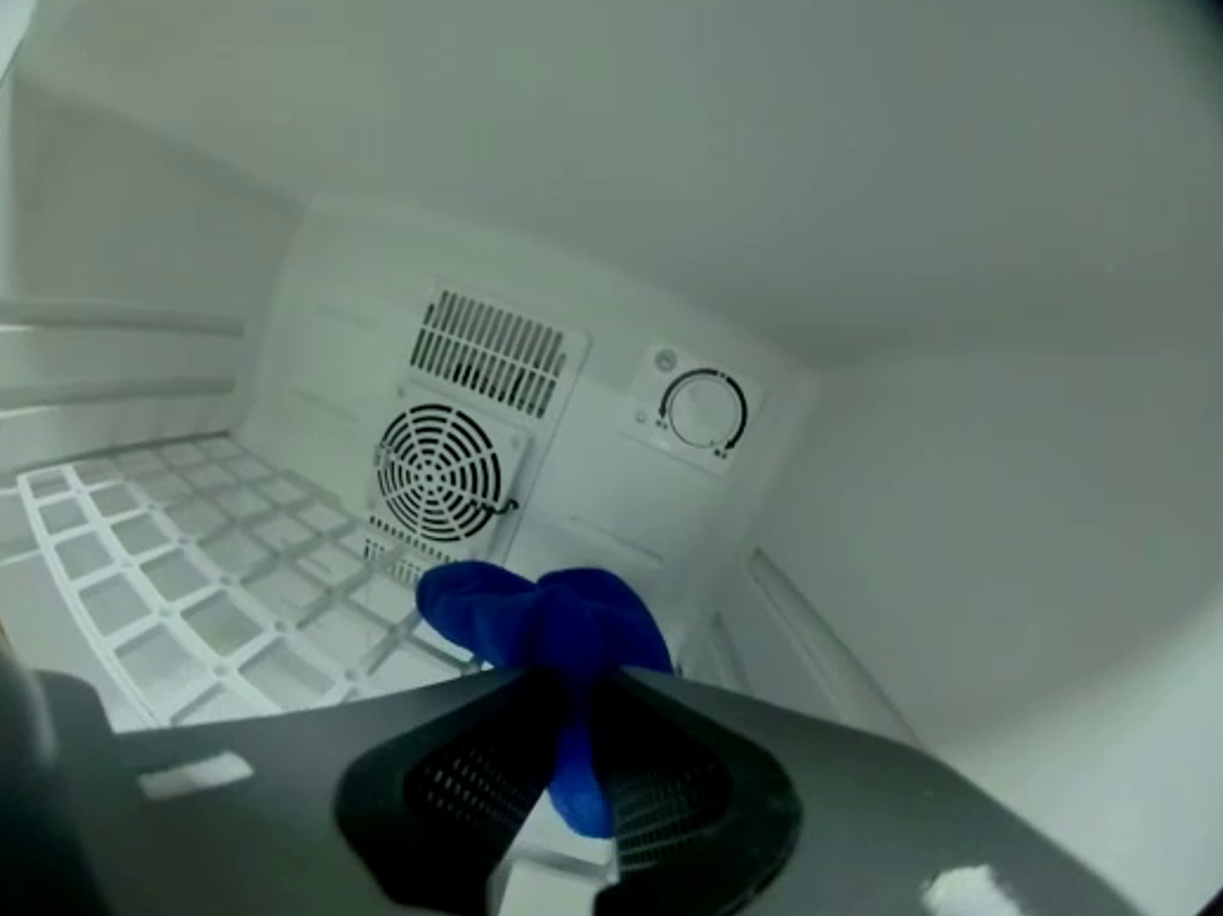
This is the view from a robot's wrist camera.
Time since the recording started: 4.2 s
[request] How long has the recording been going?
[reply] 4.2 seconds
[request] For a 7.4 centimetres opening, is the dial located at 700,411 narrow enough?
[reply] Yep
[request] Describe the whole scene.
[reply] The view looks into a pale, mostly empty compartment that seems to be the inside of a small fridge. Its back wall has vents and a control knob, and a white grid shelf is on the left. At the bottom, dark gripper fingers hold a soft blue item.
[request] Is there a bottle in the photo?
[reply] No, there is no bottle in view.
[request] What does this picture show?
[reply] A gripper holds a soft blue object inside a white compartment that looks like a small fridge.
